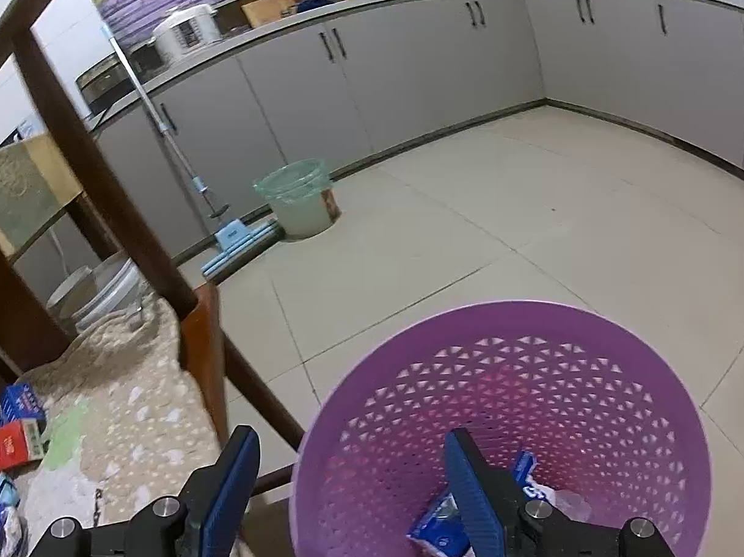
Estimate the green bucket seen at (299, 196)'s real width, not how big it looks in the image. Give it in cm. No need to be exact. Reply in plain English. Somewhere near 22 cm.
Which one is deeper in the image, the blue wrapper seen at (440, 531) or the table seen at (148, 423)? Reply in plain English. Farther: the blue wrapper
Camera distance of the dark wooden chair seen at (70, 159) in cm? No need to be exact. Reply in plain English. I'd estimate 21 cm.
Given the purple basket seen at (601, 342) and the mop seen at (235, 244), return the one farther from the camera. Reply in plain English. Farther: the mop
